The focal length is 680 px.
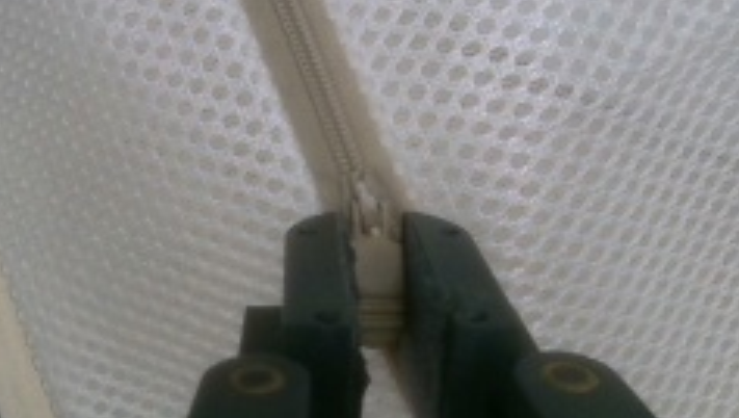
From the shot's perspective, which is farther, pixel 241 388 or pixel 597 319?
pixel 597 319

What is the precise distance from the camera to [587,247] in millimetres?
130

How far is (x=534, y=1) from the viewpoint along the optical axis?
0.367 feet

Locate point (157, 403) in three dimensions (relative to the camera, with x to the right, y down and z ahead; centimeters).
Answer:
(-3.8, 3.5, 11.6)

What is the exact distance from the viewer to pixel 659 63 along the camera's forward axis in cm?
12.6

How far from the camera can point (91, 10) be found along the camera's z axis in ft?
0.342

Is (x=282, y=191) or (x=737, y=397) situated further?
(x=737, y=397)

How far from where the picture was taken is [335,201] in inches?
4.10

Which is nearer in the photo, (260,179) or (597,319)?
(260,179)

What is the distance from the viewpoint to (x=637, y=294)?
5.27 inches

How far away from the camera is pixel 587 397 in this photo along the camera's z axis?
0.220 feet

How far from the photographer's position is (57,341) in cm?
12.6

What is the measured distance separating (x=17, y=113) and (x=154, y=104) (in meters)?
0.034

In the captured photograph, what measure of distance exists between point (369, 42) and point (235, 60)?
0.021m

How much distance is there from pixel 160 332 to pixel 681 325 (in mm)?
101

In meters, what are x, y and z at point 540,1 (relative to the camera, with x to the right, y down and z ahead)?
(0.027, -0.033, 0.112)

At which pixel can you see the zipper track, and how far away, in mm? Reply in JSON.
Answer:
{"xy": [279, 4], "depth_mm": 103}

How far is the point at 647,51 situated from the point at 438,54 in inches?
1.44
